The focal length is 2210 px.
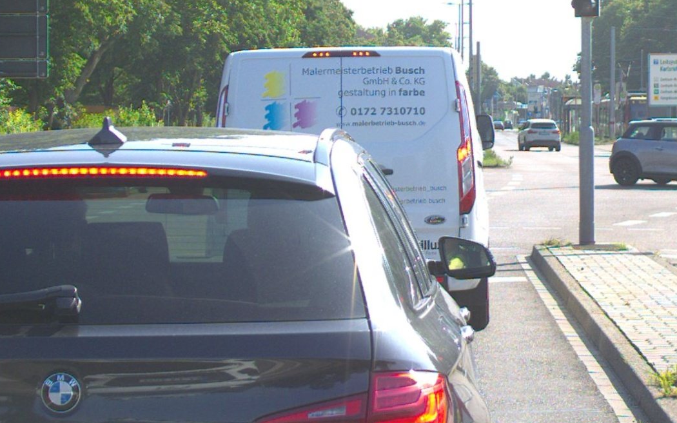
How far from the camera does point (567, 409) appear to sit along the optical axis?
37.3 feet

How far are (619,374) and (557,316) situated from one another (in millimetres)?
3692

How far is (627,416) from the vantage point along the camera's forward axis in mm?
11028

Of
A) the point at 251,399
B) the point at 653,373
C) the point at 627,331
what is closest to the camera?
the point at 251,399

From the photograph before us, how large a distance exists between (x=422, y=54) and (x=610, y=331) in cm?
224

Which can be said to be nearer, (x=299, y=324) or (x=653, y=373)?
(x=299, y=324)

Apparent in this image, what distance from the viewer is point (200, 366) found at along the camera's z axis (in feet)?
15.0

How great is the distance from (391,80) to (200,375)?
33.6 feet

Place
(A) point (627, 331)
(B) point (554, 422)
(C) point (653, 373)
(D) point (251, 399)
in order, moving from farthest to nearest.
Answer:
(A) point (627, 331) > (C) point (653, 373) > (B) point (554, 422) > (D) point (251, 399)

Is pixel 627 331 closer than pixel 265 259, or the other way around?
pixel 265 259

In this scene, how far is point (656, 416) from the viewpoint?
36.4 ft

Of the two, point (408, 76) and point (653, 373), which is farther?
point (408, 76)

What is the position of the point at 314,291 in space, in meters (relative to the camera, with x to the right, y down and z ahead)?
(-0.05, 0.17, 4.73)

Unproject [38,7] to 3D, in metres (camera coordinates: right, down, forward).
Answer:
(-8.75, -5.91, 64.57)

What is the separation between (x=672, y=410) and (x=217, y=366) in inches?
240

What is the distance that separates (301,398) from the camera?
15.1 ft

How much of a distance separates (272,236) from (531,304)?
42.6 ft

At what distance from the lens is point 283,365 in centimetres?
462

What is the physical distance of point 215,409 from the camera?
457 centimetres

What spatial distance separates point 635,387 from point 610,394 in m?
0.38

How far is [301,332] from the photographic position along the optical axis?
4590 mm

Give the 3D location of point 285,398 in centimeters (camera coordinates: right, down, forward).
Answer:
(-11, 38, 456)

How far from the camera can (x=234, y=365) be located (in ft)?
14.9
